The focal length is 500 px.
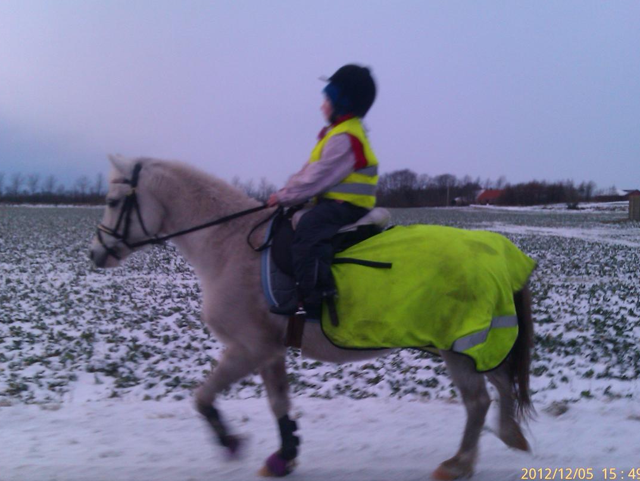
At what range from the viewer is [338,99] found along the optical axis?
3563 mm

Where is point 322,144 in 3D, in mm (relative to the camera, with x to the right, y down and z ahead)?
(16, -668, 3472)

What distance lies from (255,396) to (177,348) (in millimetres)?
2056

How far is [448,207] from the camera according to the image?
7902cm

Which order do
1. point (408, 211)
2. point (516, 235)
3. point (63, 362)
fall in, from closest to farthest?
point (63, 362) < point (516, 235) < point (408, 211)

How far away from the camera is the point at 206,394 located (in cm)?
356

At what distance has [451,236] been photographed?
11.7 feet

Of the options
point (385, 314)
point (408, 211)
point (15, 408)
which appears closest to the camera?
point (385, 314)

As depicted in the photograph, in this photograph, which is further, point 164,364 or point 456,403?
point 164,364

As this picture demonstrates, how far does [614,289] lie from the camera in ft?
35.6

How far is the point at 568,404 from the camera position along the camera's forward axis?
499 centimetres

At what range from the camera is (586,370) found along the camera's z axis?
5968 mm

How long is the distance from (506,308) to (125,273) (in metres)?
11.9

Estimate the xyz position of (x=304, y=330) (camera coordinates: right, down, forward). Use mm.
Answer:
(-110, 638, 3558)

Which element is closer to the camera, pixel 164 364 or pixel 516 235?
pixel 164 364

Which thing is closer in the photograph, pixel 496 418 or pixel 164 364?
pixel 496 418

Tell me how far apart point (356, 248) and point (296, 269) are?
456 mm

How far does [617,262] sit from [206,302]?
15.7 m

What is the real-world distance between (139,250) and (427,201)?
250 feet

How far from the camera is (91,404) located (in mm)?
5103

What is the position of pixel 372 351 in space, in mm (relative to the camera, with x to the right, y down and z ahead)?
(369, 780, 3525)

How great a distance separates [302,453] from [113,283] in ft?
29.6

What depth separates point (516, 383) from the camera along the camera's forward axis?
13.1 feet
